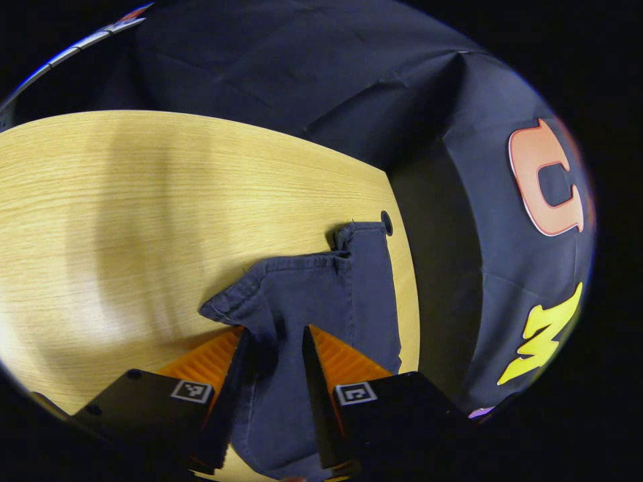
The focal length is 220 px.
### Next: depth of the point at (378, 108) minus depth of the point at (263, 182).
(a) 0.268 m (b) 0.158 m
a

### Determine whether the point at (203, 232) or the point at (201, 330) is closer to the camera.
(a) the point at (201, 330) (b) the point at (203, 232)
a

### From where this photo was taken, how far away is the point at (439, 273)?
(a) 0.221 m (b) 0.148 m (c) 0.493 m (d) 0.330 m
c

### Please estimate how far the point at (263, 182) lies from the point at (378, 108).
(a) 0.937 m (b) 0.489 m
b

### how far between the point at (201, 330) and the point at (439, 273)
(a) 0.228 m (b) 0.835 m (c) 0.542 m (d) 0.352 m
c

